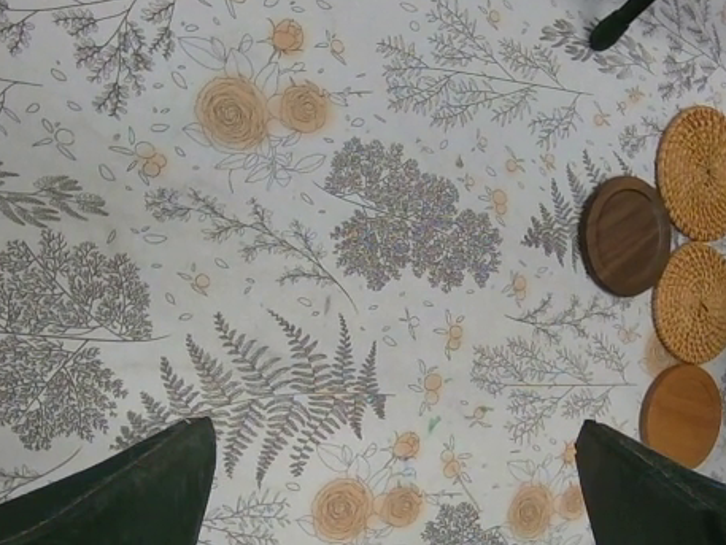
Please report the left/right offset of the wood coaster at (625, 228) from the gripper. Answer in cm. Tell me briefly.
Close to 17cm to the right.
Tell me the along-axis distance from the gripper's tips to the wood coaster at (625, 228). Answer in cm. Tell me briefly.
The wood coaster at (625, 228): 29cm.
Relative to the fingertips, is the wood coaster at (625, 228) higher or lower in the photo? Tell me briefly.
The wood coaster at (625, 228) is higher in the photo.
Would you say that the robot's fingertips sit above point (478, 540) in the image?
Yes.
